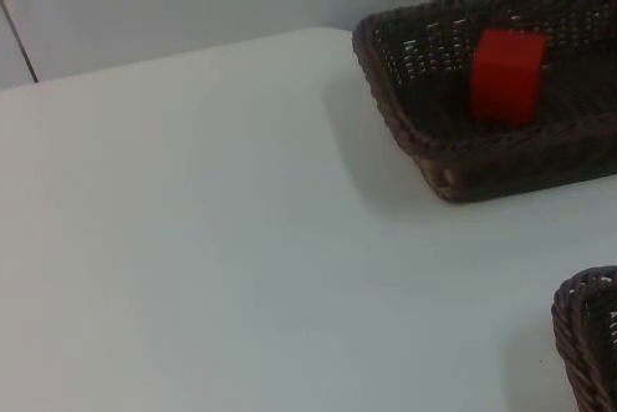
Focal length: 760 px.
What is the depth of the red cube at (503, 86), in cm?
55.7
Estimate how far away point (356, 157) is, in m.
0.619
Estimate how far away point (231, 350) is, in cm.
49.7
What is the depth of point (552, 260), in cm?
53.7
